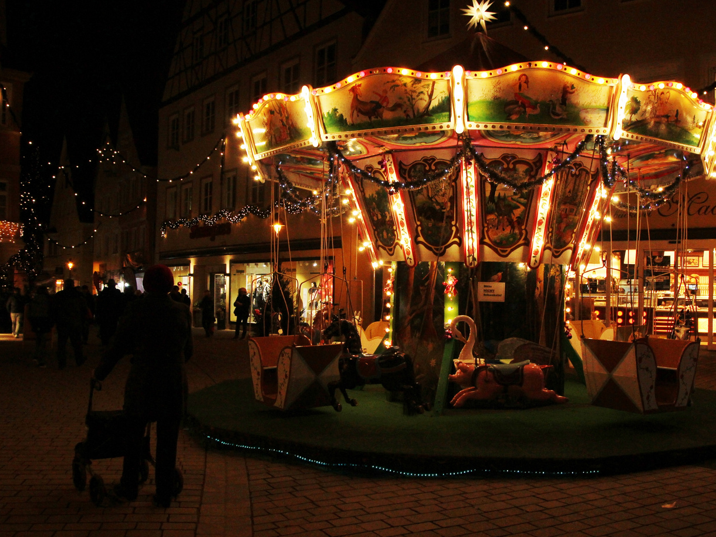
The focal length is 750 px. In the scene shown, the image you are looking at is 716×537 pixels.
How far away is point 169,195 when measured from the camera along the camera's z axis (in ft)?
110

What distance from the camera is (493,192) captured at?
9808mm

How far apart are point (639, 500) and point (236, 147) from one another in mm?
24112

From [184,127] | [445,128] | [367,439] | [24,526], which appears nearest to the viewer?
[24,526]

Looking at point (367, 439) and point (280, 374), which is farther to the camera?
point (280, 374)

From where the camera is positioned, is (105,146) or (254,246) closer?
(254,246)

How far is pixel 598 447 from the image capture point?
6821 millimetres

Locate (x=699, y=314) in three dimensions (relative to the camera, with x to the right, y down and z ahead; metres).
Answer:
(8.40, 1.14, 18.19)

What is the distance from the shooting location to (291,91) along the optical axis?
23.9 m

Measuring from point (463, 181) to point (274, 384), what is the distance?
357 centimetres

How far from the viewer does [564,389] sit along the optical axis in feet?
36.3

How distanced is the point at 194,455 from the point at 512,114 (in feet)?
16.0

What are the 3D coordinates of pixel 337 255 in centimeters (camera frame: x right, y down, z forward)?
(-65, -42, 2314)

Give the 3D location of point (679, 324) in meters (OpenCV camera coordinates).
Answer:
(7.23, 1.27, 16.63)

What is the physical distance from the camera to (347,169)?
10.6 metres

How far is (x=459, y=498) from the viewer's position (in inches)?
224

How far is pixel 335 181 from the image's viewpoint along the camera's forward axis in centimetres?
1004

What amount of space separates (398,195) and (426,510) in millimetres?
5604

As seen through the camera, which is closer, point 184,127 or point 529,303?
point 529,303

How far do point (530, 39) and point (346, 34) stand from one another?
5787 millimetres

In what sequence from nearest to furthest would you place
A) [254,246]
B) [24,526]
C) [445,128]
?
[24,526] < [445,128] < [254,246]

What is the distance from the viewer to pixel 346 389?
1088 cm

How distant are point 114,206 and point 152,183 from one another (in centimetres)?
804
